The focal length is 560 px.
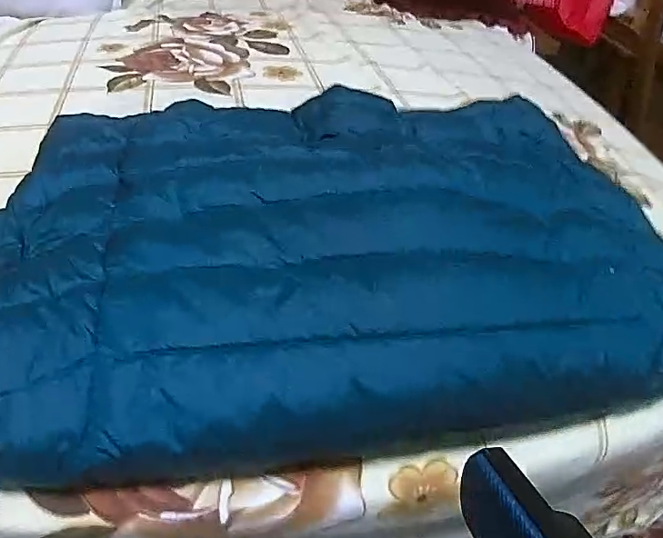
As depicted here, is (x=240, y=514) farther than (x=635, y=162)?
No

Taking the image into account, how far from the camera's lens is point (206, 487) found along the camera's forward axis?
0.24 m

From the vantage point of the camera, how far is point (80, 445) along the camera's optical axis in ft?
0.67

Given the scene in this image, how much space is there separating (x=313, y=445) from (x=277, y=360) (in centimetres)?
4.1

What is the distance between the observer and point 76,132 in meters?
0.44

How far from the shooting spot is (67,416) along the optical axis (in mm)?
208

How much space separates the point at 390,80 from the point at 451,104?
9.1 cm

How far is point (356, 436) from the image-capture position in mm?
244

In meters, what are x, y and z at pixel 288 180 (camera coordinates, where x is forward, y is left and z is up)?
(0.374, 0.028, 0.059)

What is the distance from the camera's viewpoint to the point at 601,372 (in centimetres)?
27.8

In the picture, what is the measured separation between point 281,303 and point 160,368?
0.07 meters

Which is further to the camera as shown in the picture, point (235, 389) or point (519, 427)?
point (519, 427)

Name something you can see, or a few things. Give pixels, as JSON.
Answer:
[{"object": "jacket", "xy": [326, 289]}]

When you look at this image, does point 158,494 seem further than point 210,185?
No

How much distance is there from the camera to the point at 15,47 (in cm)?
70.9

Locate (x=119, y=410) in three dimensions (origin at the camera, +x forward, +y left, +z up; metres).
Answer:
(0.215, 0.086, -0.058)

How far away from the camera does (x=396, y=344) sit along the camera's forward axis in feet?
0.84

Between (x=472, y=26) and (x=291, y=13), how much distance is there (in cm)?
40.3
